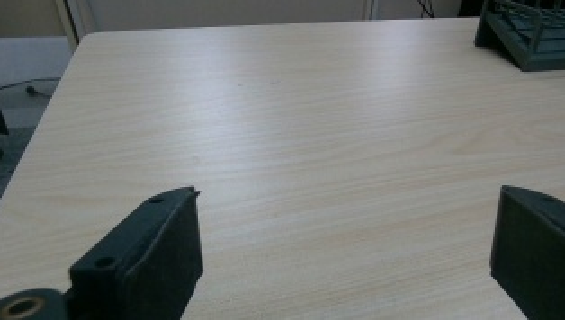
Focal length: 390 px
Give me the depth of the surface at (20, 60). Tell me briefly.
Close to 168.7cm.
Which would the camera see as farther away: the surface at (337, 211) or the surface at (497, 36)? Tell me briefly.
Farther: the surface at (497, 36)
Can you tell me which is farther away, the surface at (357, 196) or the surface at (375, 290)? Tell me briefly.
the surface at (357, 196)
